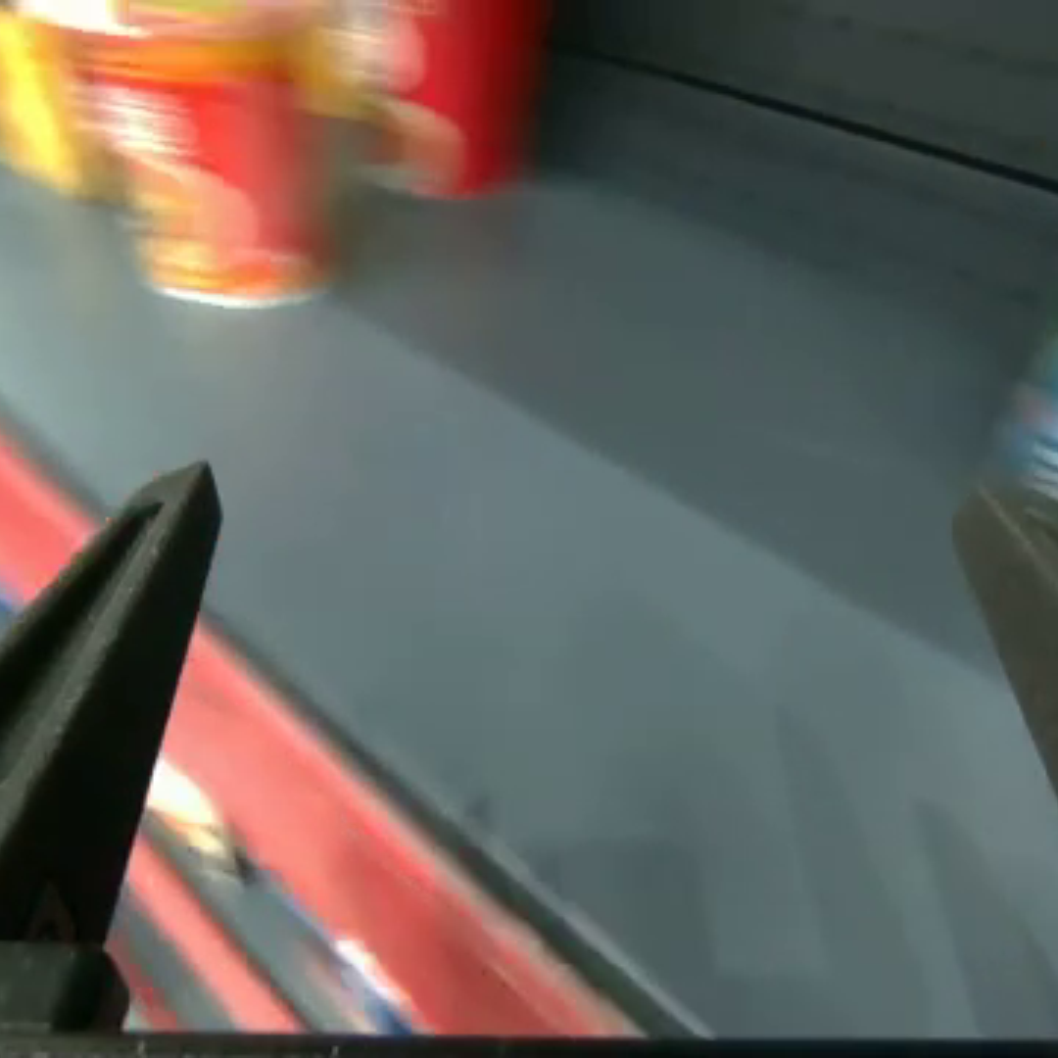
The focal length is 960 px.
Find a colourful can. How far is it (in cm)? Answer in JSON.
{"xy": [207, 121], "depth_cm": 34.2}
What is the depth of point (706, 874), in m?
0.22
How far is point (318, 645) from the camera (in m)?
0.27
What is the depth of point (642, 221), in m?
0.45
